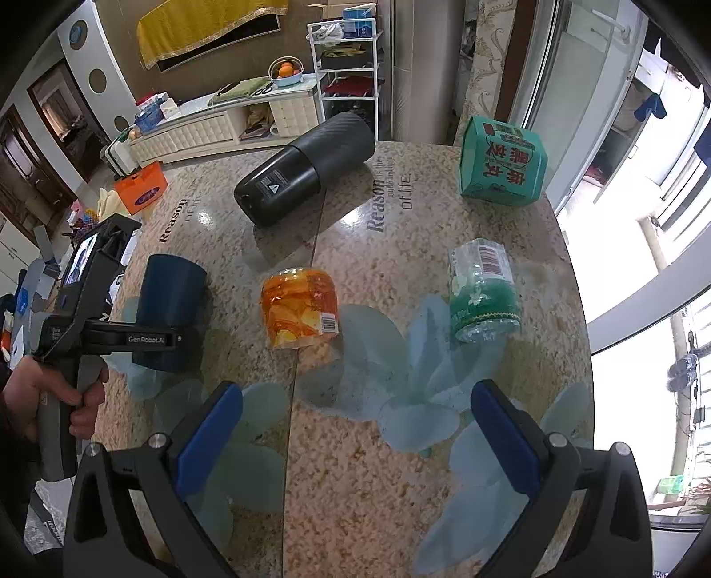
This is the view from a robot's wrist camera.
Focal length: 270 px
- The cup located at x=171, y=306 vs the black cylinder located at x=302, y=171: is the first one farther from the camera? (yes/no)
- No
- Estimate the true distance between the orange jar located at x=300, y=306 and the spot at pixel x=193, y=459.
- 14.9 cm
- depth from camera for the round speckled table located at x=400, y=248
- 28.8 cm
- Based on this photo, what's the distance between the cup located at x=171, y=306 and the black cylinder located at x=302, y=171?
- 19.8 cm
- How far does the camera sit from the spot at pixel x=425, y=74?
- 95.5 cm
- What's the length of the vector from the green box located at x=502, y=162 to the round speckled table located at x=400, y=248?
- 15.4 cm
